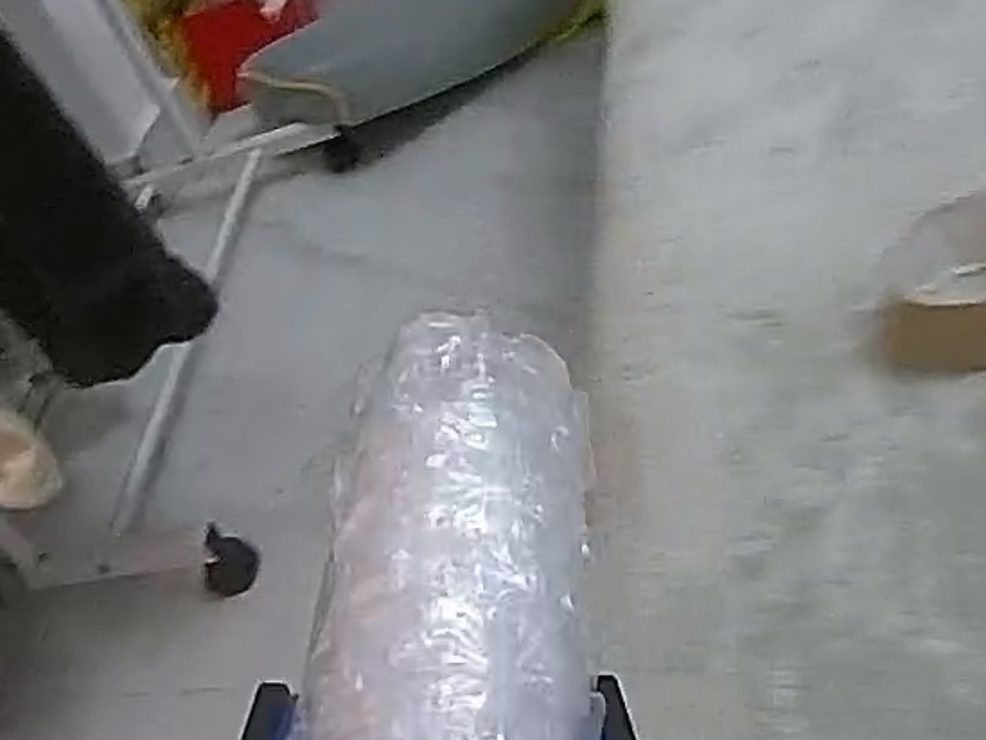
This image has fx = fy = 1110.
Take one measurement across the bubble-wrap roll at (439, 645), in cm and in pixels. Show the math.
Real span ~ 2.6 cm
Opposite edges: (313, 644), (585, 648)
Span in the image = sqrt((585 - 313)**2 + (648 - 644)**2) = 272 px
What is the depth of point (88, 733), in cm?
87.5
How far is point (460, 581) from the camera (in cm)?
10.5
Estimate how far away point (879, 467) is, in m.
0.246
